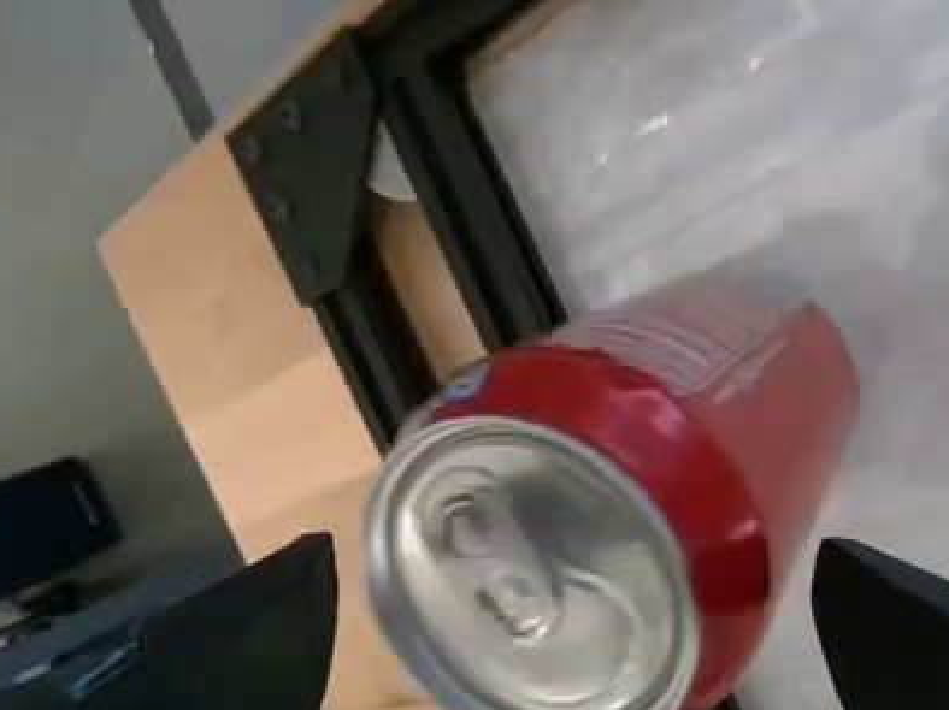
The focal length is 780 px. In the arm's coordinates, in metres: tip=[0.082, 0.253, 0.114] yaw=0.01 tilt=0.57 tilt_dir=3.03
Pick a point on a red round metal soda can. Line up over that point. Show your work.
Red round metal soda can: pixel (608, 530)
Spot straight below the gripper: (553, 577)
Error right in the image ≈ 0.007 m
Error up in the image ≈ 0.009 m
Image right, in the arm's axes = (cos(yaw), sin(yaw)) = (cos(0.01), sin(0.01)) = (1.000, 0.010)
Image up, in the arm's axes = (-sin(yaw), cos(yaw)) = (-0.010, 1.000)
Move = error right × image right + error up × image up = 0.007 × (1.000, 0.010) + 0.009 × (-0.010, 1.000) = (0.007, 0.009) m
Target = tip + move = (0.082, 0.253) + (0.007, 0.009) = (0.089, 0.262) m
Length of the move = √(0.007² + 0.009²) = 0.011 m
Already lined up (within 0.02 m)? 0.011 < 0.02, so yes
